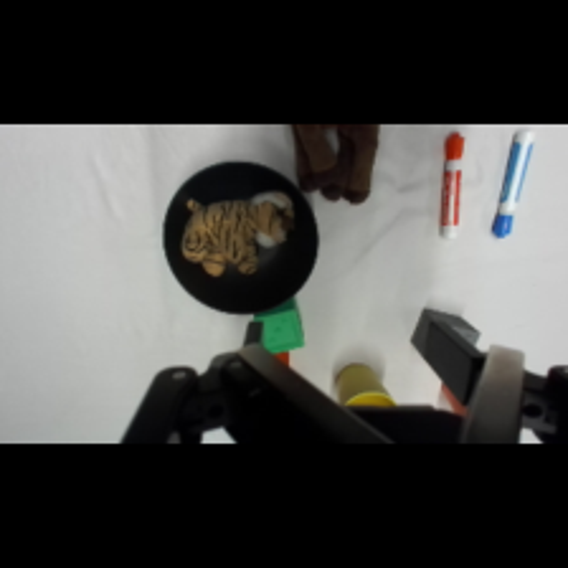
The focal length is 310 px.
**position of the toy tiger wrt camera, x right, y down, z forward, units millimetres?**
-76, -60, 342

